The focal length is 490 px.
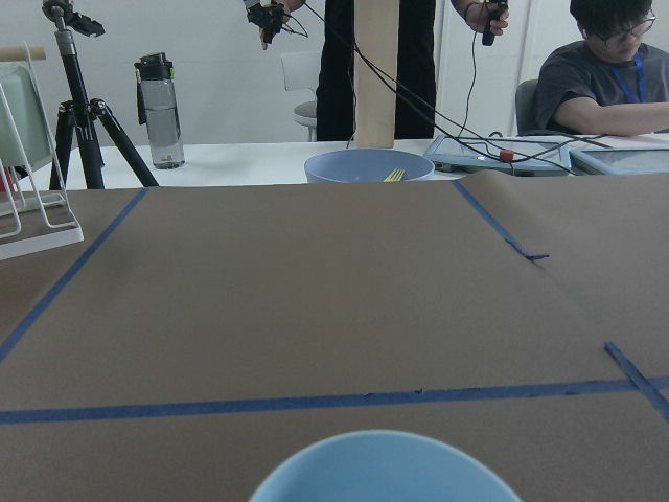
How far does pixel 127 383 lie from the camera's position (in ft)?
1.116

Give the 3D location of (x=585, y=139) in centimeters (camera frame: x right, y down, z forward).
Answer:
(59.9, -27.3, 116.0)

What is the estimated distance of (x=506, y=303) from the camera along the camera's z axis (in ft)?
1.490

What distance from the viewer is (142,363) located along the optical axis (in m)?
0.361

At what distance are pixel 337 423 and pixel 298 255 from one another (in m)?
0.256

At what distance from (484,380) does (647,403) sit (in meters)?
0.110

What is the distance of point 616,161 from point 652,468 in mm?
896

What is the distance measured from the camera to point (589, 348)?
39.2cm

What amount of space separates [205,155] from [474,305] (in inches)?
34.22

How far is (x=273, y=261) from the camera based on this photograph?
1.730ft

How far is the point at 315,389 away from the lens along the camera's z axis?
1.114ft

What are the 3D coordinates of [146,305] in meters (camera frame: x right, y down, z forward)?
(-0.170, 0.047, 0.439)

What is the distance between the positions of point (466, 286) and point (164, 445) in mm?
314

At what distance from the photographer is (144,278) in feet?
1.602

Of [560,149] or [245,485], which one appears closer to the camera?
[245,485]

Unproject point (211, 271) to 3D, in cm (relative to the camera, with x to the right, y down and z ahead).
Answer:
(-12.8, 1.8, 50.6)

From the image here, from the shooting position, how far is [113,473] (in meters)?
0.268

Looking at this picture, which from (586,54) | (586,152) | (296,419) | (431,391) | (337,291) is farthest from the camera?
(586,54)

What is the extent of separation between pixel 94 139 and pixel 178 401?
0.546 metres

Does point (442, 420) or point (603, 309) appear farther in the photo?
point (603, 309)

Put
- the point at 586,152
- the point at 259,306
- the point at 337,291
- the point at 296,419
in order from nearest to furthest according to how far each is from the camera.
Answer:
the point at 296,419, the point at 259,306, the point at 337,291, the point at 586,152

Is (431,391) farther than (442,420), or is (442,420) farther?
(431,391)

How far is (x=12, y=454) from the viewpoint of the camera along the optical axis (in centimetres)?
27.8
